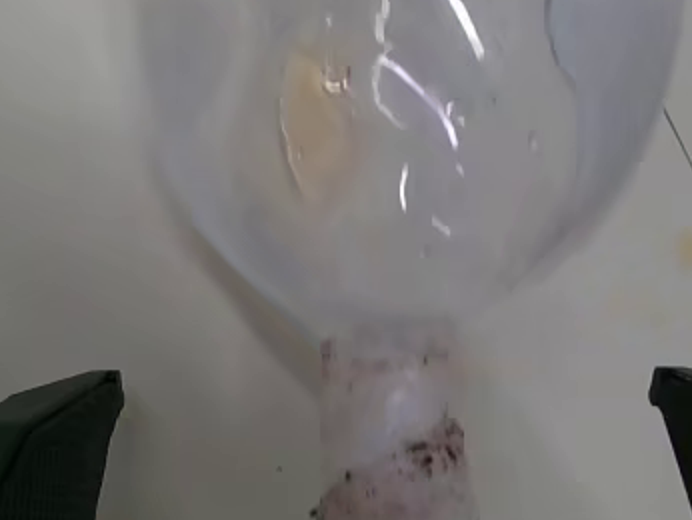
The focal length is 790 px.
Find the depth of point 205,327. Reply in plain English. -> In camera coordinates, point 205,327 has a depth of 0.118 meters.
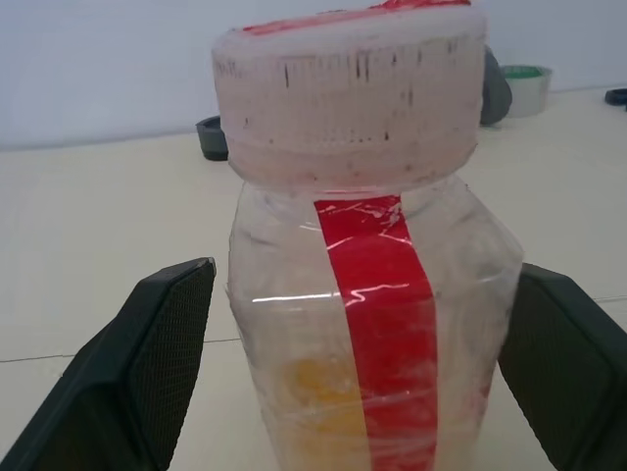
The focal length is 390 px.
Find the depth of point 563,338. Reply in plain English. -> In camera coordinates, point 563,338 has a depth of 0.068 meters.
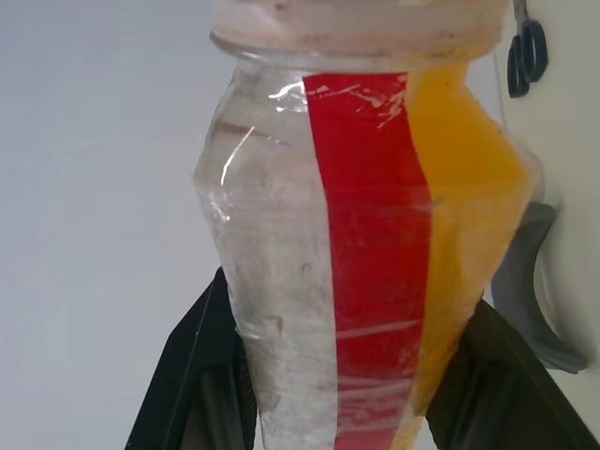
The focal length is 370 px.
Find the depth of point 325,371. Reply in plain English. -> In camera coordinates, point 325,371 has a depth of 0.063 meters.
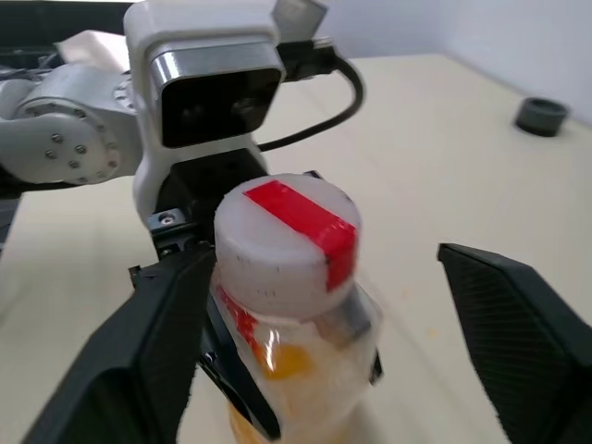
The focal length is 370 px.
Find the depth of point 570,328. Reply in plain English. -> In camera coordinates, point 570,328 has a depth of 0.062 meters.
